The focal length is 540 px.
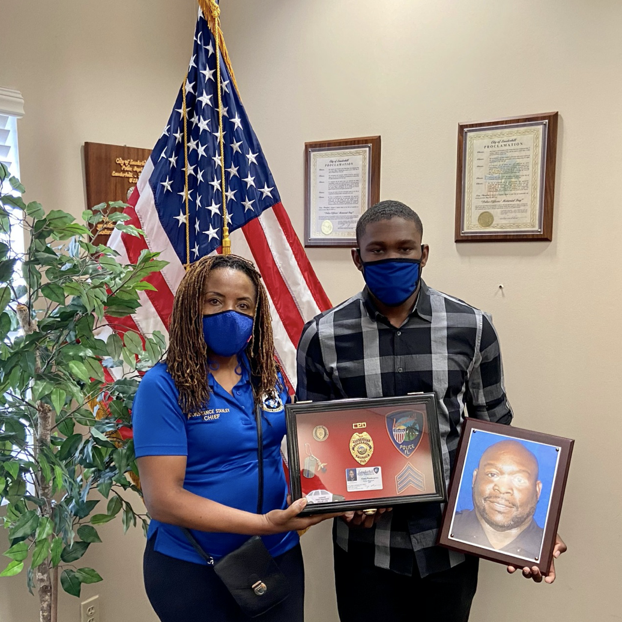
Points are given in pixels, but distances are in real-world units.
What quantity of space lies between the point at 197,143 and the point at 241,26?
807 mm

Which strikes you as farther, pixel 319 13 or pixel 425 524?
pixel 319 13

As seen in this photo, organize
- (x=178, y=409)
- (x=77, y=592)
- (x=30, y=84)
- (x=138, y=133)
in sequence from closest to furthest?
1. (x=178, y=409)
2. (x=77, y=592)
3. (x=30, y=84)
4. (x=138, y=133)

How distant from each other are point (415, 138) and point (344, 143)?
27cm

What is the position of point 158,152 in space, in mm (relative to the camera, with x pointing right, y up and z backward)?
(-497, 515, -1767)

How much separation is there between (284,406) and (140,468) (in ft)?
1.11

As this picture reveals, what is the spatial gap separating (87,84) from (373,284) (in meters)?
1.29

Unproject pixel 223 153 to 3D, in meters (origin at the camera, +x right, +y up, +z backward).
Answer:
(-0.28, 0.51, -1.76)

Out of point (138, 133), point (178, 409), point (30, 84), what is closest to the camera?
point (178, 409)

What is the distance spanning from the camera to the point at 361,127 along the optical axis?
2.05 metres

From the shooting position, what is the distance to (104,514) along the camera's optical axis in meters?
1.43

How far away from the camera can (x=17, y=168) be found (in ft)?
5.55

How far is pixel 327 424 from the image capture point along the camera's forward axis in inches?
46.5

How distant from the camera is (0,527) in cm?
167

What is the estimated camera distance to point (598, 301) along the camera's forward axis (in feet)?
5.74

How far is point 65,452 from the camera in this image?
4.39 ft

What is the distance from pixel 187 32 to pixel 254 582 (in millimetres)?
2079

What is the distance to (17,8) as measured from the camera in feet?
5.44

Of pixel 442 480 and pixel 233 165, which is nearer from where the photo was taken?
pixel 442 480

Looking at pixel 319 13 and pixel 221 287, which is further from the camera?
pixel 319 13

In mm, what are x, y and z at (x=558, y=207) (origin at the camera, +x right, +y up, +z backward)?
(808, 338, -1771)

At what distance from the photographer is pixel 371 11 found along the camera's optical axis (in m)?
1.99

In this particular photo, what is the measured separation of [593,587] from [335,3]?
7.41 ft
